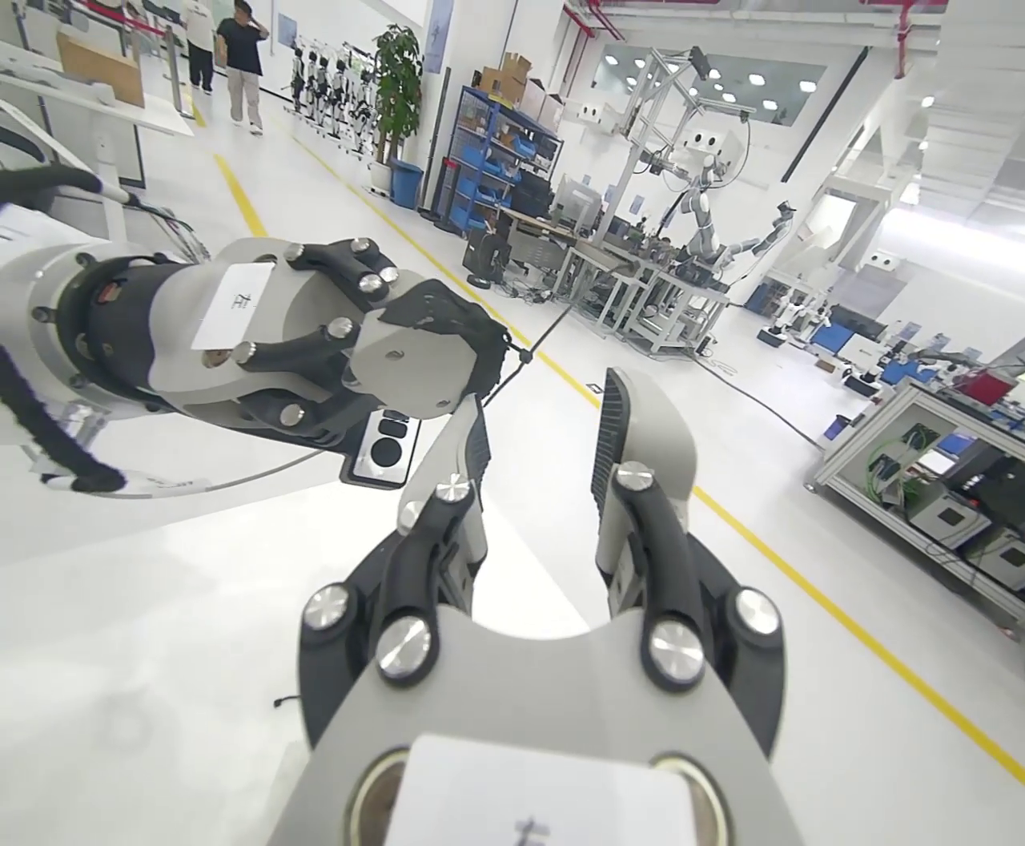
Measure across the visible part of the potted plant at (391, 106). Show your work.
Actual size ≈ 52.8 cm
Edges: (376, 106), (419, 108)
Apparent size = √((419 − 376)² + (108 − 106)²) = 43 px
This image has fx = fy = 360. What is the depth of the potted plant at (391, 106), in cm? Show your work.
Depth = focal length × actual size ÷ apparent size = 360 × 52.8 ÷ 43 = 442.0 cm
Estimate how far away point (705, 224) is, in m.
3.268
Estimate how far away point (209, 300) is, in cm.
13.5
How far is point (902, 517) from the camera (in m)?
2.385
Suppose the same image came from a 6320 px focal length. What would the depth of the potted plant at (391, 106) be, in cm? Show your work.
Depth = focal length × actual size ÷ apparent size = 6320 × 52.8 ÷ 43 = 7760.4 cm
